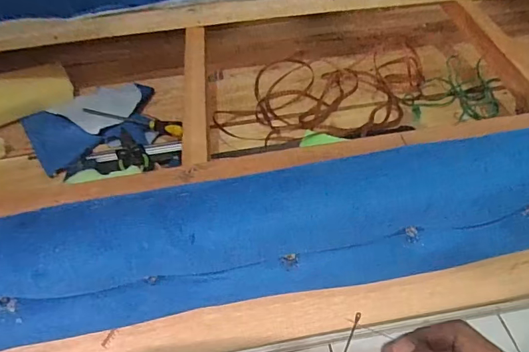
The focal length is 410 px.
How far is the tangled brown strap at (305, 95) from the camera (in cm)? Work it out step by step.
Endpoints: (212, 112), (422, 91)
Physical size ≈ 39.8 cm
Size in the image = √((422 - 212)² + (112 - 91)²) = 211 px
Depth = focal length × physical size / size in the image = 410 × 39.8 / 211 = 77.3 cm
